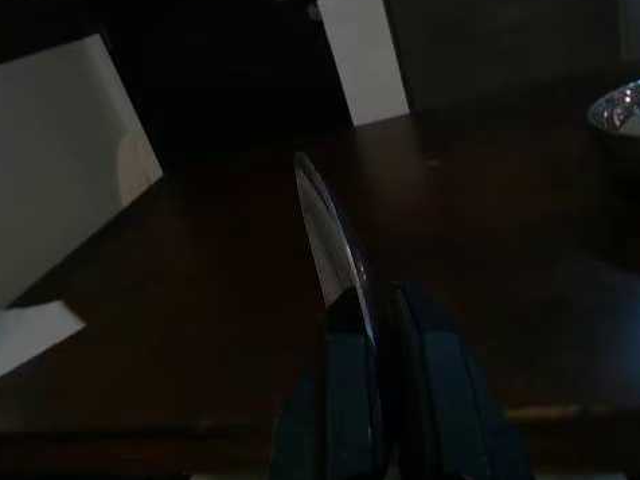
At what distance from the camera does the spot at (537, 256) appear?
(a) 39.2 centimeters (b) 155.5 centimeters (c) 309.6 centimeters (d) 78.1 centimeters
(a) 39.2 centimeters
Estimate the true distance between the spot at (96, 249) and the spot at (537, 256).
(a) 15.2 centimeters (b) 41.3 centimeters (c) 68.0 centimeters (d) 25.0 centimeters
(c) 68.0 centimeters
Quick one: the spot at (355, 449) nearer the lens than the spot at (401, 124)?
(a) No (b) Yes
(b) Yes
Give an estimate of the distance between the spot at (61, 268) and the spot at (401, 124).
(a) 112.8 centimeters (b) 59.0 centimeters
(b) 59.0 centimeters
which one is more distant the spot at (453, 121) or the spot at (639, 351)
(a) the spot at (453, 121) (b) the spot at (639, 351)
(a) the spot at (453, 121)
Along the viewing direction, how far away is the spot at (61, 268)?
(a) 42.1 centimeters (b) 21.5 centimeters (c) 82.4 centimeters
(c) 82.4 centimeters
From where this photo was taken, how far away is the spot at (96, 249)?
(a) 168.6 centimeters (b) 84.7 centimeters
(b) 84.7 centimeters
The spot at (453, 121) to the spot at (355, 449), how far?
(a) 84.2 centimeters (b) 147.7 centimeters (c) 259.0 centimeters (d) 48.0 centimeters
(a) 84.2 centimeters
